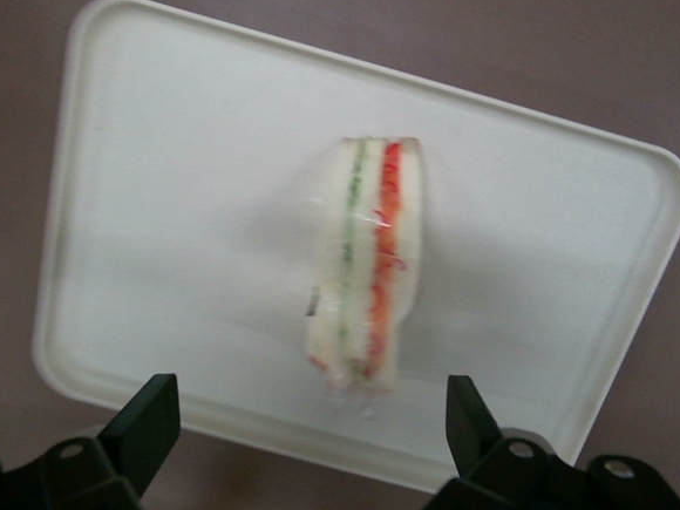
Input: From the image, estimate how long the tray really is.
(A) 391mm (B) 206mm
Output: A
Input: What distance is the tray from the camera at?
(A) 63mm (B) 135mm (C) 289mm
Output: C
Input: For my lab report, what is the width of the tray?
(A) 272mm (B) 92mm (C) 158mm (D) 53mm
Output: A
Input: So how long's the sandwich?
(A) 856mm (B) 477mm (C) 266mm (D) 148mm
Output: D
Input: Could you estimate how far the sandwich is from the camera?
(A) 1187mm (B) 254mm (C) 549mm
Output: B
